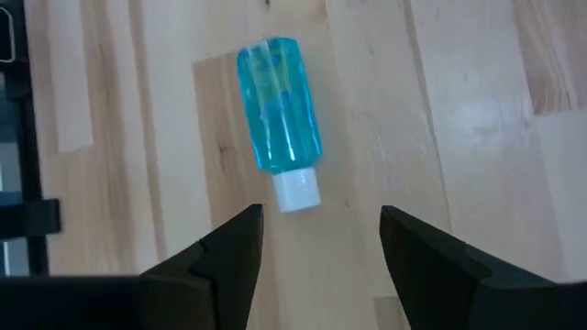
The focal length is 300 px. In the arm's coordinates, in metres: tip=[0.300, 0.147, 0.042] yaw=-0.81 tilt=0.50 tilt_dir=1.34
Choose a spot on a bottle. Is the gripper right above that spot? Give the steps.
Bottle: at (270, 64)
Where the gripper would land: (342, 205)
Offset right in the image ≈ -0.034 m
Offset up in the image ≈ 0.072 m
Image right, in the arm's axes = (cos(yaw), sin(yaw)) = (cos(-0.81), sin(-0.81)) = (0.689, -0.724)
Image up, in the arm's axes = (-sin(yaw), cos(yaw)) = (0.724, 0.689)
Move = offset right × image right + offset up × image up = -0.034 × (0.689, -0.724) + 0.072 × (0.724, 0.689) = (0.029, 0.074) m
New position = tip + move = (0.300, 0.147) + (0.029, 0.074) = (0.329, 0.221) m
Distance to move = √(0.029² + 0.074²) = 0.079 m
Lined up (within 0.02 m)? 0.079 ≥ 0.02, so no
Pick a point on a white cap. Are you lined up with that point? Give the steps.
White cap: at (294, 182)
Where the gripper would land: (342, 205)
Offset right in the image ≈ -0.021 m
Offset up in the image ≈ 0.012 m
Image right, in the arm's axes = (cos(yaw), sin(yaw)) = (cos(-0.81), sin(-0.81)) = (0.689, -0.724)
Image up, in the arm's axes = (-sin(yaw), cos(yaw)) = (0.724, 0.689)
Move = offset right × image right + offset up × image up = -0.021 × (0.689, -0.724) + 0.012 × (0.724, 0.689) = (-0.006, 0.023) m
New position = tip + move = (0.300, 0.147) + (-0.006, 0.023) = (0.294, 0.170) m
Distance to move = √((-0.006)² + 0.023²) = 0.024 m
Lined up (within 0.02 m)? 0.024 ≥ 0.02, so no
